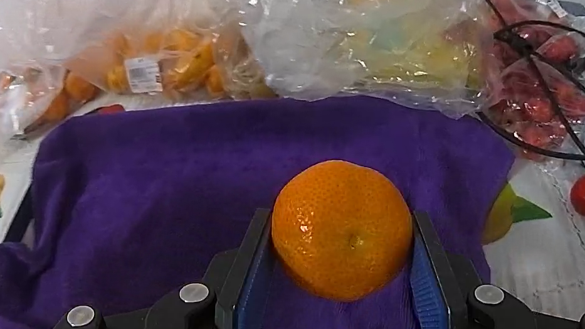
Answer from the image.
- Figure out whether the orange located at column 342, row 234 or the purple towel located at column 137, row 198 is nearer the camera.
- the orange
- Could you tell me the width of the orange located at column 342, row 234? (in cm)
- 3.8 cm
